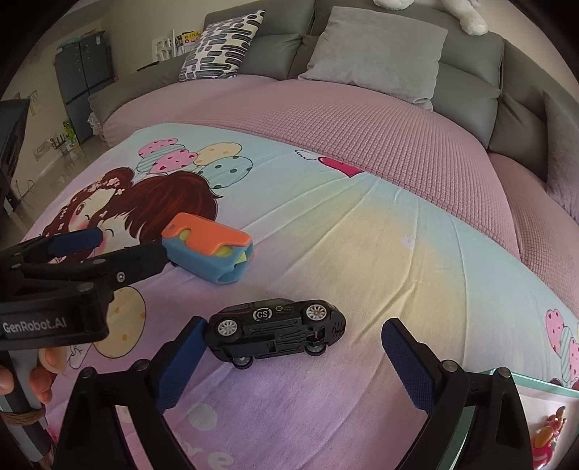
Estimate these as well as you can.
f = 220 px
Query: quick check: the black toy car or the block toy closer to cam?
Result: the black toy car
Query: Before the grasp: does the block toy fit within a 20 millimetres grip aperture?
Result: nope
